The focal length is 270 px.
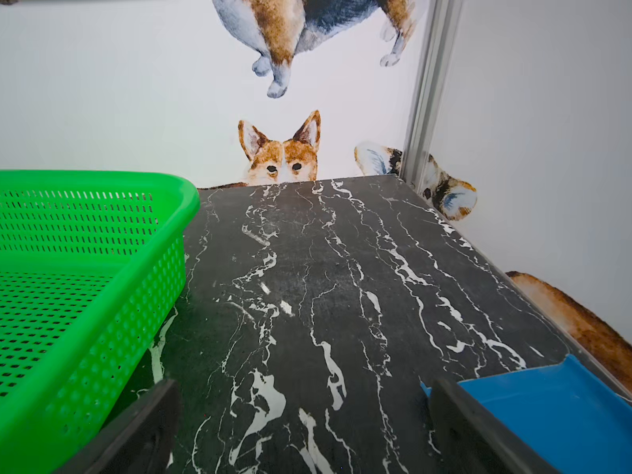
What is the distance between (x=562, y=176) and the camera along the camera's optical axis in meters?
0.27

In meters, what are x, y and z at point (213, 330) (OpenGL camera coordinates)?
(-0.094, -0.080, -0.239)

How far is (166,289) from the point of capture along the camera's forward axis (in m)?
0.23

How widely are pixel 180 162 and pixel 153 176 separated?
9.00 inches

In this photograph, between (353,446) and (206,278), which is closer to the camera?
(353,446)

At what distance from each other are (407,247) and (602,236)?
0.551ft

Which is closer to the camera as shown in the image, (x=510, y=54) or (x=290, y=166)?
(x=510, y=54)

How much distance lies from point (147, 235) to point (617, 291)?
1.446 ft

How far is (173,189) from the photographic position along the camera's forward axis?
262mm

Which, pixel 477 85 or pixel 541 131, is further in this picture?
pixel 477 85

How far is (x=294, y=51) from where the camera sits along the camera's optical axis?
42.4cm

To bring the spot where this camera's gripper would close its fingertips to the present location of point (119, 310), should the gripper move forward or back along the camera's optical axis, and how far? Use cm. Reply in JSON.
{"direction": "forward", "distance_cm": 5.3}

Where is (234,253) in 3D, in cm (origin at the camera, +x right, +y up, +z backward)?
(-10.3, -2.0, -32.7)

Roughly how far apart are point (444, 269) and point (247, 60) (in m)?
0.41

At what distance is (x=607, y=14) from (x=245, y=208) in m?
0.42

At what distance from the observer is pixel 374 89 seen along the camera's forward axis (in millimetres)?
473

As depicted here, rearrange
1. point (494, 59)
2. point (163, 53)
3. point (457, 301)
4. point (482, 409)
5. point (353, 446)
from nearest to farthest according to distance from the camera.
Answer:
point (482, 409) → point (353, 446) → point (457, 301) → point (494, 59) → point (163, 53)

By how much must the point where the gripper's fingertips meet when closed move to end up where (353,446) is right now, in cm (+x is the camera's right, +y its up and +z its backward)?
(2.7, -7.4, -7.6)

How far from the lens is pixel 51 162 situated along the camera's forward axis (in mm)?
432

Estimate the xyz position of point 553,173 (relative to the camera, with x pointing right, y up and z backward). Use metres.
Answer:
(0.235, 0.059, -0.273)

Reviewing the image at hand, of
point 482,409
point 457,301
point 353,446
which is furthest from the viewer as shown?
point 457,301

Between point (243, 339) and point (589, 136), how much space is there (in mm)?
346

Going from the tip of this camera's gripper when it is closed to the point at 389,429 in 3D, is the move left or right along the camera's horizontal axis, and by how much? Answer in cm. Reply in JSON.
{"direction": "right", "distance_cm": 5.2}

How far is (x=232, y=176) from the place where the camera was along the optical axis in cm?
50.5

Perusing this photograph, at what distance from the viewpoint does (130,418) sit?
71 millimetres

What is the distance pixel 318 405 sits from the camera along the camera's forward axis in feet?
0.62

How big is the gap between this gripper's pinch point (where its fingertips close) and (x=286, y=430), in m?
0.11
